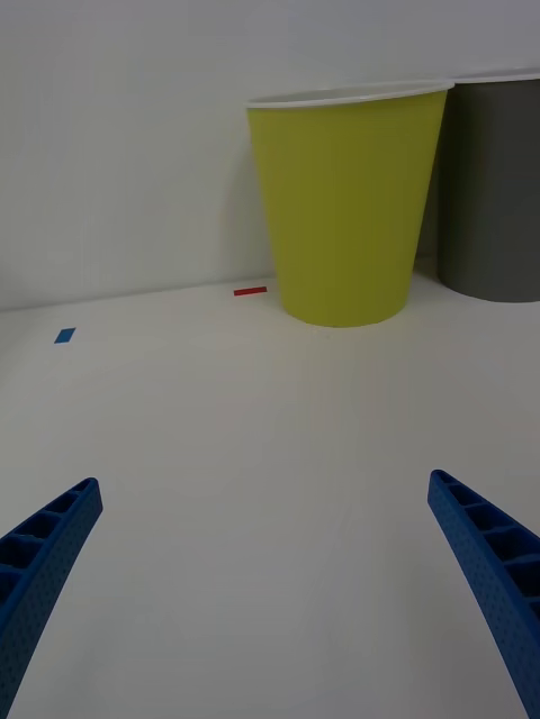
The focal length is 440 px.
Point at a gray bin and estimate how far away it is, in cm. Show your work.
Pixel: (489, 143)
Endpoints: (488, 76), (488, 299)
Apparent size = 299 - 76 = 223 px
Real size: about 23.0 cm
Depth = focal length * real size / apparent size = 440 * 23.0 / 223 = 45.4 cm
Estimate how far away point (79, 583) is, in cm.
27.7
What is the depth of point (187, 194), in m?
0.578
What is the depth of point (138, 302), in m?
0.620
